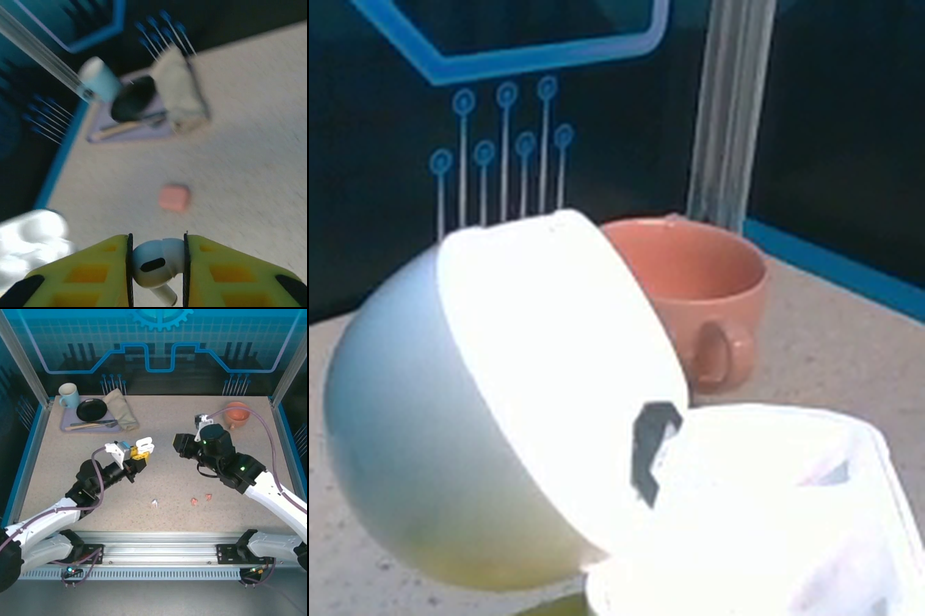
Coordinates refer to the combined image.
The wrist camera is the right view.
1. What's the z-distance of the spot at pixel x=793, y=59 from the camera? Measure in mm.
864
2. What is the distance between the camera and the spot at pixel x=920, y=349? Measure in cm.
73
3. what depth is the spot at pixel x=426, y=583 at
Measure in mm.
496
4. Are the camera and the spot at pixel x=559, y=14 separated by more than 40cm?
Yes
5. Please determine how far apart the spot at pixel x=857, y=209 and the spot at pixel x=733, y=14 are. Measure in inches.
7
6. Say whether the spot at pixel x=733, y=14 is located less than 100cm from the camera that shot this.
Yes
